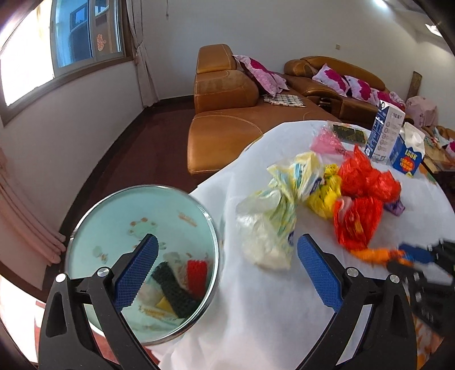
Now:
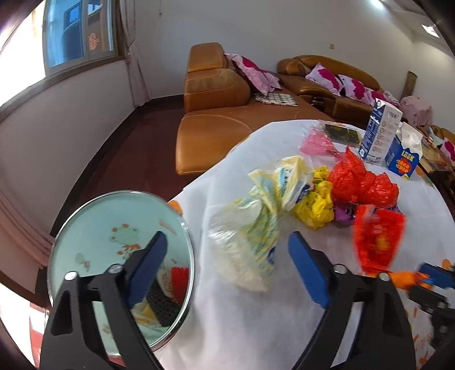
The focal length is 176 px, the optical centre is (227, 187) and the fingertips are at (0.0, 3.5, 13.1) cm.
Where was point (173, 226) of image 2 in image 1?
[195, 217]
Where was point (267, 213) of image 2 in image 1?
[285, 201]
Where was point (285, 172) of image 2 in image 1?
[300, 166]
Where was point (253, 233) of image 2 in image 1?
[275, 219]
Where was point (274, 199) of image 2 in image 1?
[291, 190]
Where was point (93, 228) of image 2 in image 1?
[112, 222]
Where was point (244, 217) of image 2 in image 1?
[266, 205]
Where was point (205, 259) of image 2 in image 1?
[230, 244]
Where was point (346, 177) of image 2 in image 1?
[353, 173]
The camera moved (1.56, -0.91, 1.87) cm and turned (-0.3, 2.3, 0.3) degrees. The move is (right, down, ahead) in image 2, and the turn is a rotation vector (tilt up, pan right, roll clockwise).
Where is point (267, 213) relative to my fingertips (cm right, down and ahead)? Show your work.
Match in image 1: (285, 201)
Lens distortion: small
Without the rotation = (285, 201) rotated by (0.3, -2.3, -0.3) degrees = (277, 200)
Parallax in y = 200 - 213 = -13 px
Pixels from centre = 200 - 187 = 13 px
Depth = (focal length * move down - pixels from centre * move ahead) / parallax = (176 * (-0.91) - 13 * 1.87) / (-13) = (-160.16 - 24.31) / (-13) = -184.47 / (-13) = 14.2 cm
Right of the camera = (x - centre x) * depth / focal length = (267 - 227) * 14.2 / 176 = 3.2 cm
Down from the camera = (y - centre y) * depth / focal length = (213 - 187) * 14.2 / 176 = 2.1 cm
From the fingertips = (right, down, depth) - fingertips = (3.2, 2.1, 14.2) - (0.0, 3.5, 13.1) = (3.2, -1.4, 1.1) cm
Between the fingers? maybe
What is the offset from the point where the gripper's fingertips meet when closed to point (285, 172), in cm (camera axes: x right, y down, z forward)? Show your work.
Match in image 1: (300, 166)
Lens distortion: small
Without the rotation = (300, 166) rotated by (0.3, -2.3, -0.3) degrees = (292, 165)
Parallax in x = 292 - 285 = 7 px, too small to triangulate
Depth by eye ≈ 16.4 cm
Right of the camera ≈ 5.6 cm
Down from the camera ≈ -1.4 cm
From the fingertips = (right, down, depth) - fingertips = (5.6, -1.4, 16.4) - (0.0, 3.5, 13.1) = (5.6, -4.9, 3.3) cm
Between the fingers? no
